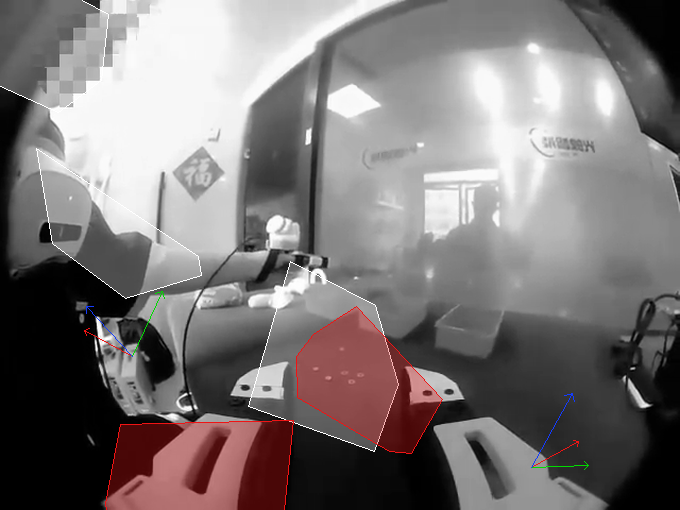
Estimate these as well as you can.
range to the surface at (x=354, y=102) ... 0.850 m
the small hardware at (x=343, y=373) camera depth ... 0.310 m
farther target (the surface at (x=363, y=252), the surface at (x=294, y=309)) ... the surface at (x=363, y=252)
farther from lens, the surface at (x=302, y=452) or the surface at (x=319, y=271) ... the surface at (x=319, y=271)
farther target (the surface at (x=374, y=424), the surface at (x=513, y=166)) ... the surface at (x=513, y=166)
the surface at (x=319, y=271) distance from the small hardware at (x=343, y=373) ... 0.746 m
